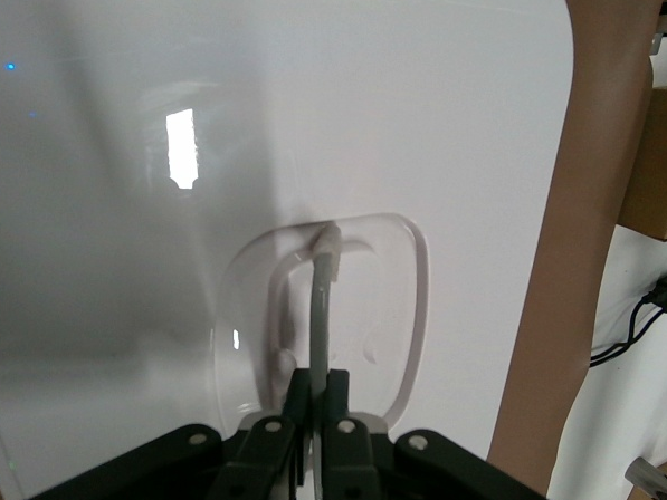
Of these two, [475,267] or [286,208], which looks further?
[475,267]

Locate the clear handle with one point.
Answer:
(322, 305)

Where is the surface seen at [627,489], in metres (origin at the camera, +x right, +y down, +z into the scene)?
(0.652, 0.532, 0.932)

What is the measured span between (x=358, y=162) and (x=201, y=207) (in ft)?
0.215

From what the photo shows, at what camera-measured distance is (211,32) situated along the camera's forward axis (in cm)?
13.8

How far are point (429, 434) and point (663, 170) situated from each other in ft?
1.738

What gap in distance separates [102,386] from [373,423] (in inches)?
4.02

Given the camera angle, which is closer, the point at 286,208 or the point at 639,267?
the point at 286,208

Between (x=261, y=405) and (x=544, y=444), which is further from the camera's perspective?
(x=544, y=444)

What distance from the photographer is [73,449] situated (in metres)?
0.160

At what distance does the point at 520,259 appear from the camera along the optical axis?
23.8cm

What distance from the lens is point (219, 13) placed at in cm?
13.7

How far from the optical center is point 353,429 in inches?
4.65

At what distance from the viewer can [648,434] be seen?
0.865 metres

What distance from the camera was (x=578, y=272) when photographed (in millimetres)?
531

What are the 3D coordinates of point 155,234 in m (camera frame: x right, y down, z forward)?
(-0.061, -0.005, 0.151)

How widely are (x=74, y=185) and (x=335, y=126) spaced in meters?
0.092

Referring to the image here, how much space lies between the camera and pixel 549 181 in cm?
22.7
